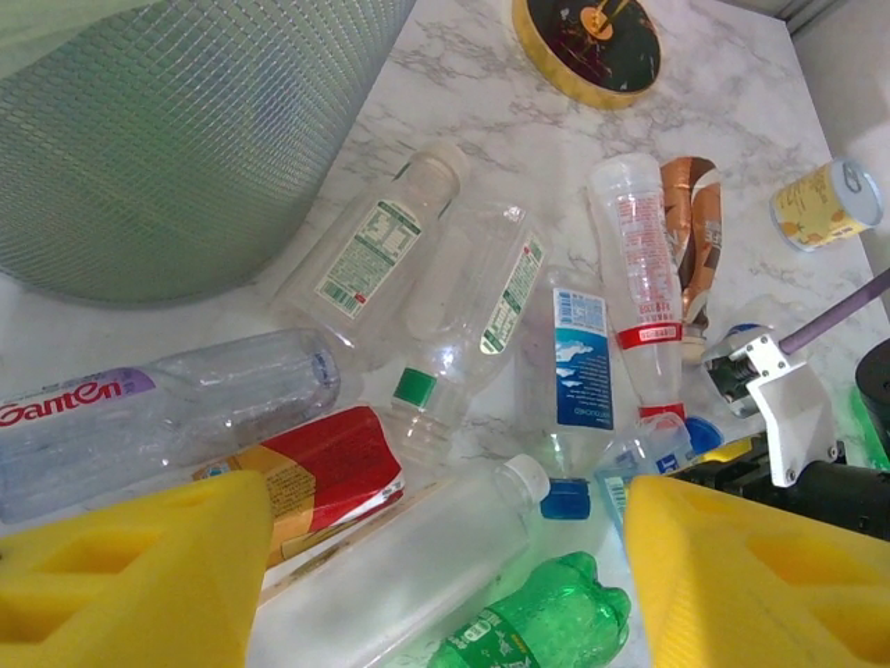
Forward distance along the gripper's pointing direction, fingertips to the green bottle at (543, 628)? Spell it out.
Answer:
Eleven centimetres
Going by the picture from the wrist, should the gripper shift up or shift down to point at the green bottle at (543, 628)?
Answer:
Down
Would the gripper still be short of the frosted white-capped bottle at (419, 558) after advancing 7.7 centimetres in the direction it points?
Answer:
Yes
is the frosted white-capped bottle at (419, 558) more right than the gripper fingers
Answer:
No
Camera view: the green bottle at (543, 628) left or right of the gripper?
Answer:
Right
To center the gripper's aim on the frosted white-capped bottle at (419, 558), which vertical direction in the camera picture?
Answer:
Down
